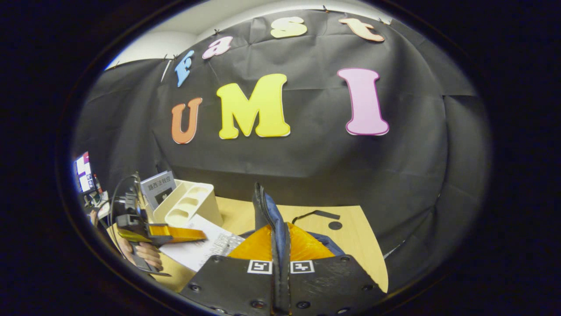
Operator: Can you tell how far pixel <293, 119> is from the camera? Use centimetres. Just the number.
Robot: 49.5
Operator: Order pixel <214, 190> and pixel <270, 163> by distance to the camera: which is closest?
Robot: pixel <270, 163>
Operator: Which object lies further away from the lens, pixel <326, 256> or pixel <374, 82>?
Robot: pixel <374, 82>
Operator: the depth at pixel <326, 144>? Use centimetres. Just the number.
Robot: 47.3
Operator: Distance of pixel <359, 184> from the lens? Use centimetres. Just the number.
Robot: 50.5
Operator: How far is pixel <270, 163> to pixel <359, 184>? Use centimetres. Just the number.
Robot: 37.1
